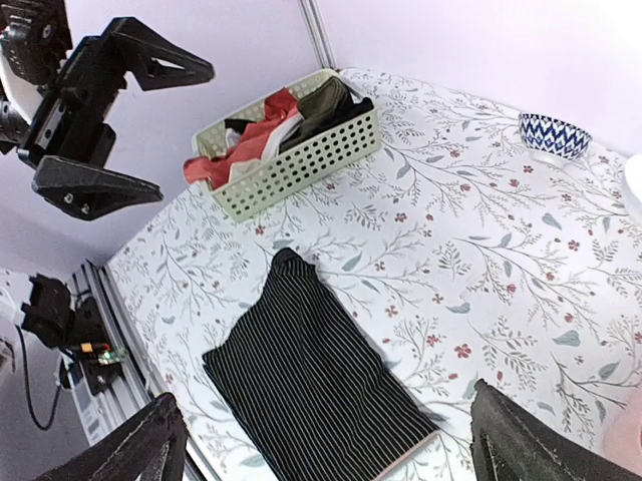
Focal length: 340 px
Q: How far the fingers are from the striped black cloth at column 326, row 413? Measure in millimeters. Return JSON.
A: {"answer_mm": 256}
